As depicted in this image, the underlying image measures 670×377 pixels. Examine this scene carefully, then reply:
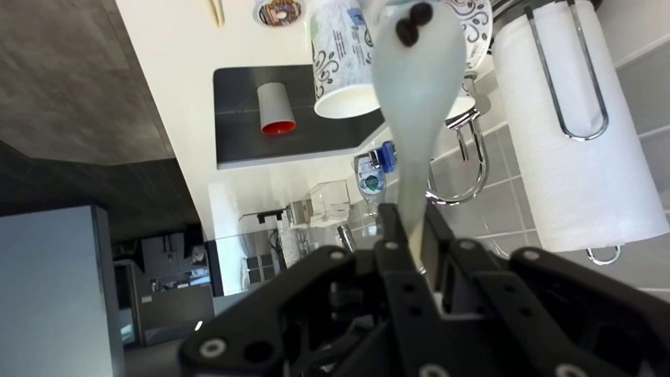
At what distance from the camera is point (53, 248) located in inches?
125.83

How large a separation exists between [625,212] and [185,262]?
16.444 feet

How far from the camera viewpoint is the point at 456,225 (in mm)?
819

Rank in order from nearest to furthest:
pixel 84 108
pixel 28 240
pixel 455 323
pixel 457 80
1. pixel 455 323
2. pixel 457 80
3. pixel 84 108
4. pixel 28 240

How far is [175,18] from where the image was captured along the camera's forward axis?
39.2cm

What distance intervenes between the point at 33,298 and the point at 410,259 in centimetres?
391.1

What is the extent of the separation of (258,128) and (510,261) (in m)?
0.609

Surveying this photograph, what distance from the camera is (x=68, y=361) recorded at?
2978 millimetres

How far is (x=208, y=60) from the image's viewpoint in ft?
1.551

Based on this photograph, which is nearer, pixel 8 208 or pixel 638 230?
pixel 638 230

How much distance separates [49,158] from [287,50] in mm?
2869

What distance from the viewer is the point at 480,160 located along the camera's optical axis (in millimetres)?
721

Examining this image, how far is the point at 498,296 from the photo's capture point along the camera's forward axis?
0.094 m

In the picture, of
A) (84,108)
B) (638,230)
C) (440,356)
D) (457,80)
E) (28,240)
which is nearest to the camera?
(440,356)

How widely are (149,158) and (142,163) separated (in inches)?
3.49

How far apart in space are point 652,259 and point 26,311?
390.6 centimetres

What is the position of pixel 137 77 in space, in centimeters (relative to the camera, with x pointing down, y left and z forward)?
(-56.6, 101.0, 193.3)

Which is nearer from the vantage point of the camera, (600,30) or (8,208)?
(600,30)

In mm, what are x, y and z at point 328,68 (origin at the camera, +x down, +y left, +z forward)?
(-126, 10, 395)

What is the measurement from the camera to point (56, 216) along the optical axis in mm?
3294

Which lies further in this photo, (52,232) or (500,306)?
(52,232)

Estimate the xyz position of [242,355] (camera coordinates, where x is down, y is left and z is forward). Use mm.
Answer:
(36, 21, 83)

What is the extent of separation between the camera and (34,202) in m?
3.424
